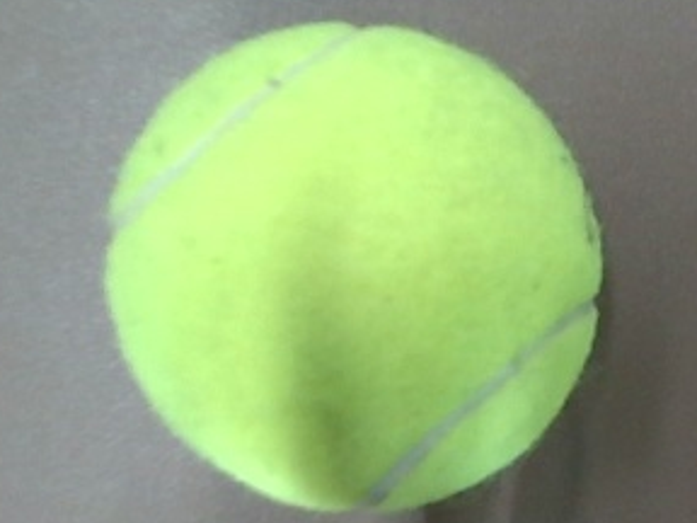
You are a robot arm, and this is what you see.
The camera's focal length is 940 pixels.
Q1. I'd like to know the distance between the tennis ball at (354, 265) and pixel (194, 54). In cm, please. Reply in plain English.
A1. That's roughly 6.4 cm.

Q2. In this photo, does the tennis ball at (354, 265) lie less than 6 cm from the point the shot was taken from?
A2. nope

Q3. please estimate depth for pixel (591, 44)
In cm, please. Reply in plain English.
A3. Close to 15.4 cm.

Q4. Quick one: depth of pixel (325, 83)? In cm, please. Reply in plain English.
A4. The camera is 11.8 cm from pixel (325, 83).

